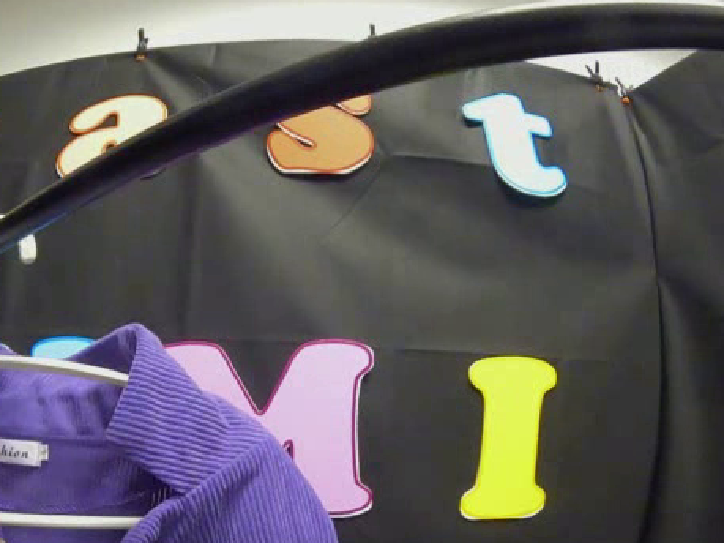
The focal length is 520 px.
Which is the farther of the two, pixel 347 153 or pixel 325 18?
pixel 325 18

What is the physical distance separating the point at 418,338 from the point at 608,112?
2.818 ft

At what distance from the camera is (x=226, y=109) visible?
14.7 centimetres

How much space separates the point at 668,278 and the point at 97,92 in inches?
47.29

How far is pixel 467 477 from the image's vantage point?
683 millimetres

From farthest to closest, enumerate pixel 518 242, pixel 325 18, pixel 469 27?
pixel 325 18 → pixel 518 242 → pixel 469 27

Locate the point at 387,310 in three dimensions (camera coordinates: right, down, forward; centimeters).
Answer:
(3.9, 6.5, 76.9)

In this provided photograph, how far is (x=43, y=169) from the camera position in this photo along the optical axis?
79.1 cm

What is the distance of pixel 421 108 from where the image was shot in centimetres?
96.2

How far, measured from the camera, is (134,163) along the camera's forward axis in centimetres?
16.6

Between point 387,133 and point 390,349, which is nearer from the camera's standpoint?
point 390,349

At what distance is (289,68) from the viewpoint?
139 mm

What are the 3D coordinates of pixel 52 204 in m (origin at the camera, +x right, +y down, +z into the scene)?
(-0.130, -0.041, 0.190)

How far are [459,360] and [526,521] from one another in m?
0.308

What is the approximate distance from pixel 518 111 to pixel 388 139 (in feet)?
1.088

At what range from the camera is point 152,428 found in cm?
19.8

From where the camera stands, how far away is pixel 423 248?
32.51 inches

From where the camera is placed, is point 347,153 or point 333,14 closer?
point 347,153

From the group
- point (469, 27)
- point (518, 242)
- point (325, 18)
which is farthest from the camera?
point (325, 18)

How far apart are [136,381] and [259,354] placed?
0.516 metres

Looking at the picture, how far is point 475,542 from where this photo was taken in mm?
647

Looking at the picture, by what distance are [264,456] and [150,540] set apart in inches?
3.00

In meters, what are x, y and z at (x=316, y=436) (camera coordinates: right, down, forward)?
(-0.060, 0.259, 0.665)
